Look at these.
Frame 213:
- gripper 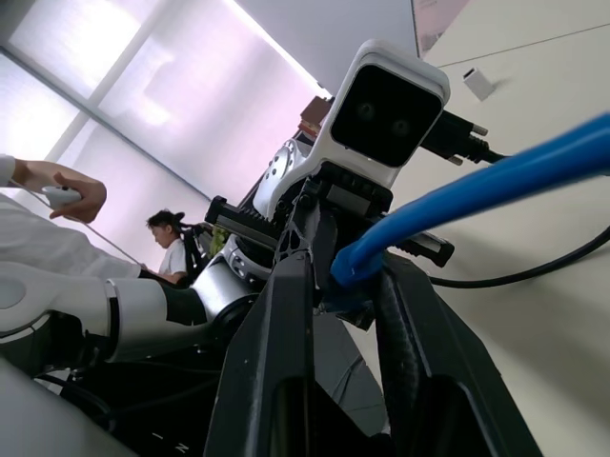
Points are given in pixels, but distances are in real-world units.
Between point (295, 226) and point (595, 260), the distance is 188mm.
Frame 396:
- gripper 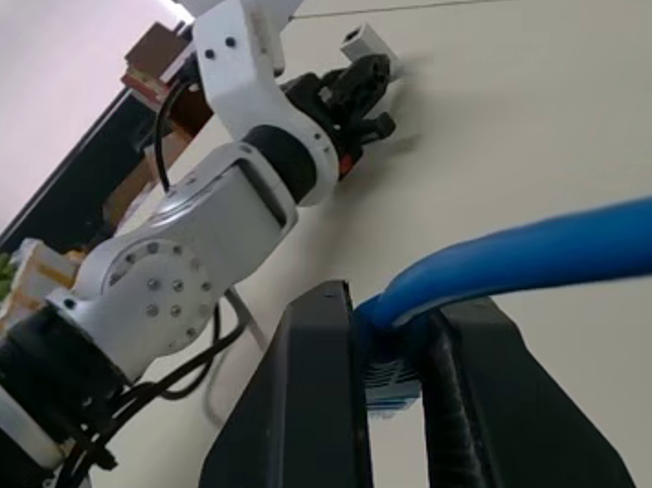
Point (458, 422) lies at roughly 70mm from the camera.
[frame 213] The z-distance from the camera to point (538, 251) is 249mm.
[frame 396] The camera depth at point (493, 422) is 66mm.
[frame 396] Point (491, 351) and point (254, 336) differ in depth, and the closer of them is point (491, 351).
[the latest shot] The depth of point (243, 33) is 377mm.
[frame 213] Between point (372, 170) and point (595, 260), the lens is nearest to point (372, 170).
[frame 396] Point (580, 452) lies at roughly 65mm from the camera.
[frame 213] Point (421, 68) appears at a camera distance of 156mm.
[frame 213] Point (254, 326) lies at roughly 69mm from the camera.
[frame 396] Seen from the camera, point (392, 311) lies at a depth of 81mm.
